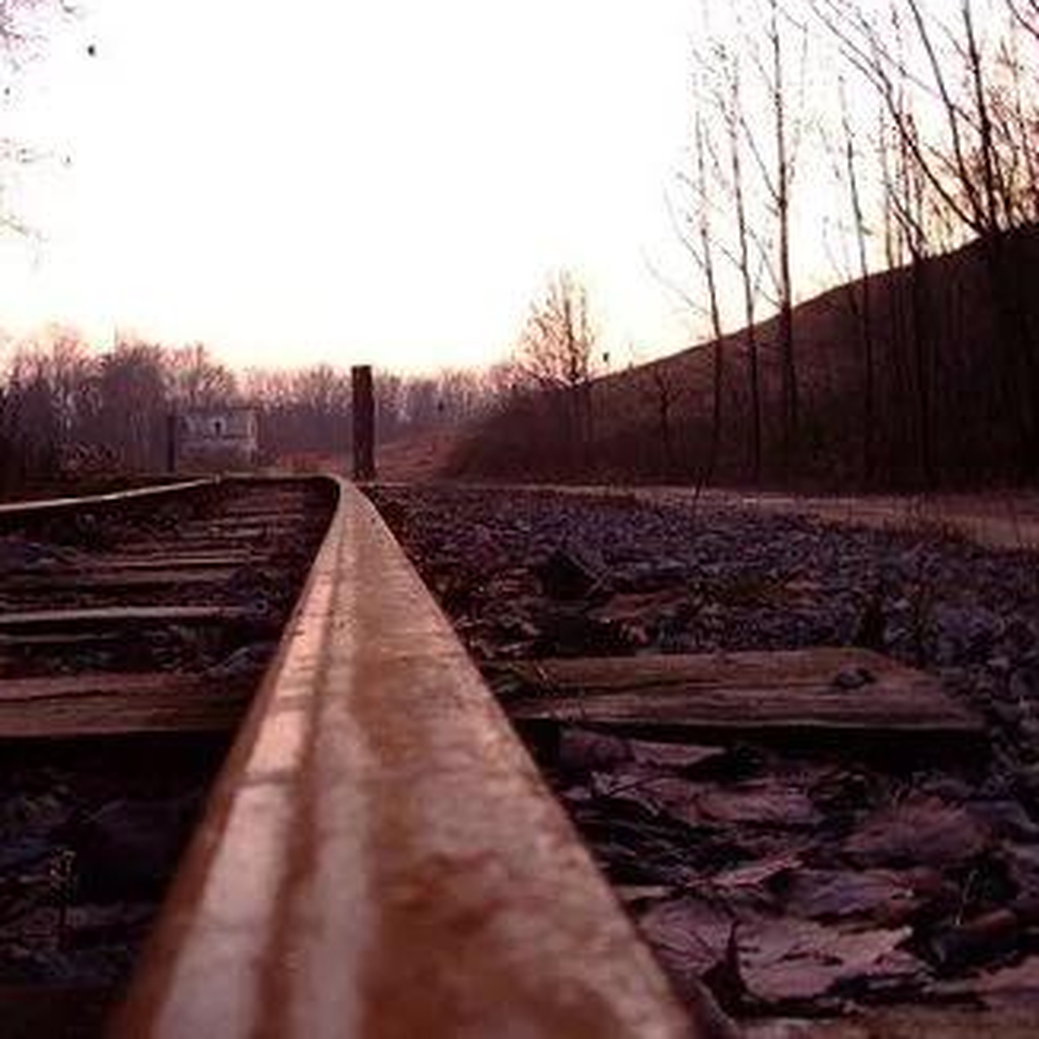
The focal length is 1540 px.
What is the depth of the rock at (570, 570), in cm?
419.1
